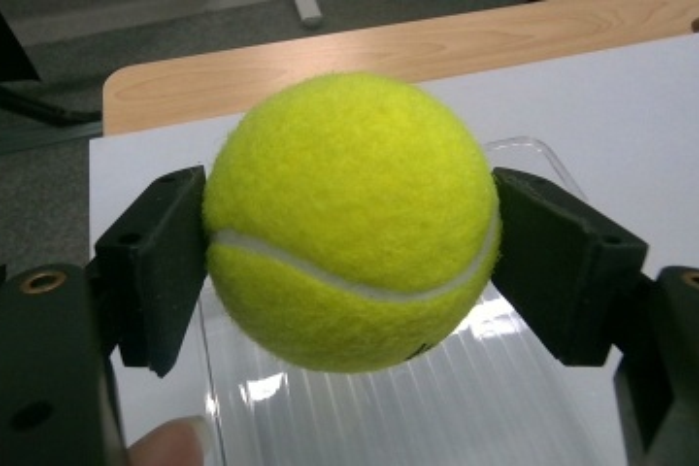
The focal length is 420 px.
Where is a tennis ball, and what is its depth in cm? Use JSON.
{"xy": [350, 197], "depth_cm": 7.7}
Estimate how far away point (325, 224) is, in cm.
7.8
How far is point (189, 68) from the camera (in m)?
0.355
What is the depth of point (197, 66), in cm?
35.6
